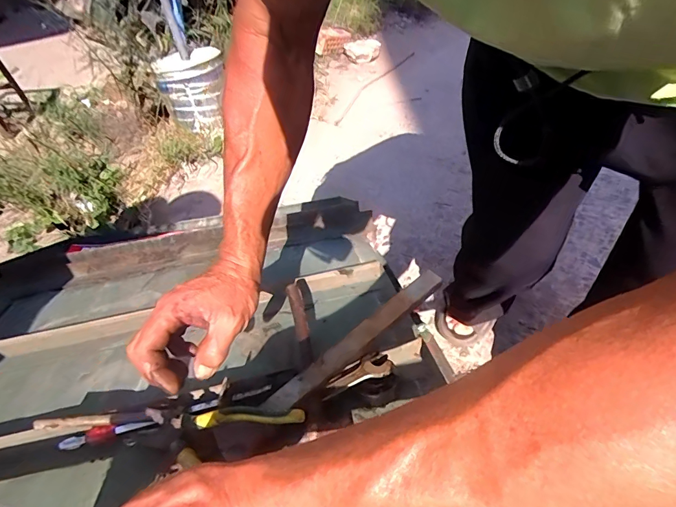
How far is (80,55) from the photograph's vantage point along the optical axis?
2087 mm

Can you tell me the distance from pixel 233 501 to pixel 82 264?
79.3cm

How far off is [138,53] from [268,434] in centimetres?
201.9

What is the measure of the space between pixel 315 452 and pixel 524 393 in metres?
0.103

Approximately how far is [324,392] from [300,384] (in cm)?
3.7

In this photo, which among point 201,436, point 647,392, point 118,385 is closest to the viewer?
point 647,392

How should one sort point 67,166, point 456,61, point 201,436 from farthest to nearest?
point 456,61
point 67,166
point 201,436

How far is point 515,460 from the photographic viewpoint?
0.135 meters

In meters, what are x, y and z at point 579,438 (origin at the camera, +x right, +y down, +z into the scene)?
(0.074, 0.057, 0.123)

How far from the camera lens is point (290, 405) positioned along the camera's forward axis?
43.9 centimetres

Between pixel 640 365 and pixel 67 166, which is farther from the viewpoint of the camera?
pixel 67 166

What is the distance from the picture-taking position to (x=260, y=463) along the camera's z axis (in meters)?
0.205

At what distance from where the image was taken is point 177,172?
1.586 meters

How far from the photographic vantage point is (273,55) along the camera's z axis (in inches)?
14.54

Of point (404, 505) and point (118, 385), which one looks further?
point (118, 385)

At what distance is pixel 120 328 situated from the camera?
0.652 m

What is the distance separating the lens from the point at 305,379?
0.459 metres

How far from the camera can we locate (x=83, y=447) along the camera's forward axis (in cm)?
46.1

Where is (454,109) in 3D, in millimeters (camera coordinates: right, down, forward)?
(539, -664, 1850)

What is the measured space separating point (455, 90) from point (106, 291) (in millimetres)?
1764

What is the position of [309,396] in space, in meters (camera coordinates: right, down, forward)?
(-0.032, 0.162, 0.453)

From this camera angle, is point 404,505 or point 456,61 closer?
point 404,505

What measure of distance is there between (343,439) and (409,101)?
7.066ft
